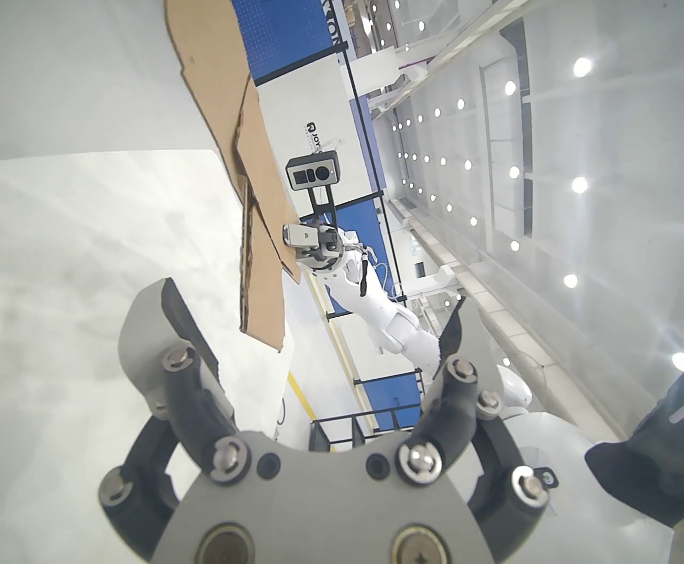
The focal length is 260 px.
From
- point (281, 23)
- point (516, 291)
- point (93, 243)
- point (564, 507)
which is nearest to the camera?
point (93, 243)

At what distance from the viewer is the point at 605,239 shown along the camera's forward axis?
126.43 inches

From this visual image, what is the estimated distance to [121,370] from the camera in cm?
27.0

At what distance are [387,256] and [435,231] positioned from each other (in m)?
4.598

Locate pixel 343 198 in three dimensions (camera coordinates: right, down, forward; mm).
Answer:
(191, -1040, 3013)

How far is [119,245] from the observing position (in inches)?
12.00

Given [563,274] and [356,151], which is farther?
[563,274]

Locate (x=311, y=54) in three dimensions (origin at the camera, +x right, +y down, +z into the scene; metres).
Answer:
(-0.156, -2.277, 2.401)

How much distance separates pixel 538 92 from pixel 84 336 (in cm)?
550.7

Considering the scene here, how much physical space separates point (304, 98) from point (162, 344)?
3173mm

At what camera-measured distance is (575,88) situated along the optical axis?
9.696ft

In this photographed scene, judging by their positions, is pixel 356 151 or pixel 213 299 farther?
pixel 356 151

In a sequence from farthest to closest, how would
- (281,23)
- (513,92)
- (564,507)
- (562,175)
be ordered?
1. (513,92)
2. (562,175)
3. (281,23)
4. (564,507)

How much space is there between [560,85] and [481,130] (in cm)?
170.0

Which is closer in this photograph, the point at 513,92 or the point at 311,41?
the point at 311,41

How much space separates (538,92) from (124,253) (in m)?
5.426

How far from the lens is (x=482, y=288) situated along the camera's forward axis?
229.47 inches

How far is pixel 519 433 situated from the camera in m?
0.420

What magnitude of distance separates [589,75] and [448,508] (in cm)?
492.9

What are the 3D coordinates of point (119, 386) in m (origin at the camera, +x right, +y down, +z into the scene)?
(-0.224, 0.108, 0.264)

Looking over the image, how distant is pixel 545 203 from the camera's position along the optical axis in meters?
4.004

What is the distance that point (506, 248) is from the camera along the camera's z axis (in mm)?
5093

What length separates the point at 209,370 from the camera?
79mm
